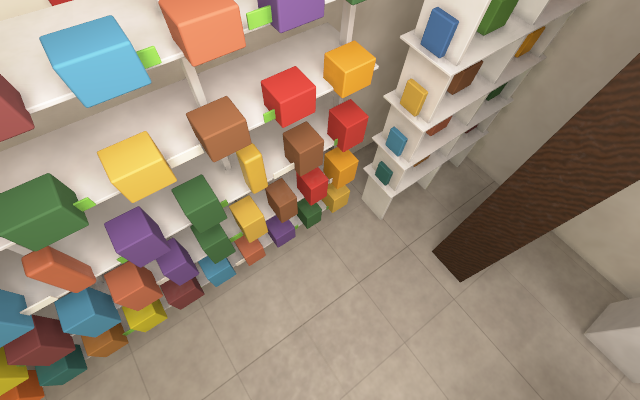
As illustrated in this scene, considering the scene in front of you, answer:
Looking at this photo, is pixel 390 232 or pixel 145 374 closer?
pixel 145 374

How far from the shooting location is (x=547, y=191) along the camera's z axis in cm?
164.2

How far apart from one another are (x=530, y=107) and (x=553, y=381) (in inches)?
87.54

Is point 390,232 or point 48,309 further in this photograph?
point 390,232

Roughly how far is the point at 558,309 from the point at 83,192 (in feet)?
11.428

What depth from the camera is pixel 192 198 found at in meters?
1.434

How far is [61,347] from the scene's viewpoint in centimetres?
158.9

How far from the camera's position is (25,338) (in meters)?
1.472

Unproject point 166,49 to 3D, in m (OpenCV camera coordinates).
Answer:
(-0.457, -0.448, 0.920)

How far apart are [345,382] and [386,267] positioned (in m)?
0.993

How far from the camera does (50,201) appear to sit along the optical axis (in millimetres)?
982

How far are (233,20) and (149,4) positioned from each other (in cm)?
38.2

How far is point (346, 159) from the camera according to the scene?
6.838 feet

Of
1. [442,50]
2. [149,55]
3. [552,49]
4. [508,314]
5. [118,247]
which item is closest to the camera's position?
[149,55]

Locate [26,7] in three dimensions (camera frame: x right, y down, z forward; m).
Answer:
(-0.997, -0.654, 1.051)

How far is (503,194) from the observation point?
74.38 inches

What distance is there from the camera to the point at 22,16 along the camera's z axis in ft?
3.181

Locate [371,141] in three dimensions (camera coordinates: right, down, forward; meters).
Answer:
(0.583, -0.663, 3.502)

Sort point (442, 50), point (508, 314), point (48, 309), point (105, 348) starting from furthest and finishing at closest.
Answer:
point (508, 314), point (105, 348), point (48, 309), point (442, 50)

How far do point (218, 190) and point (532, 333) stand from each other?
2767 mm

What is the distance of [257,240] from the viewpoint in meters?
2.258

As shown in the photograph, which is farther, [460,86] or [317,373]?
[317,373]

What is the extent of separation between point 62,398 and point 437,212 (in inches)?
135.66
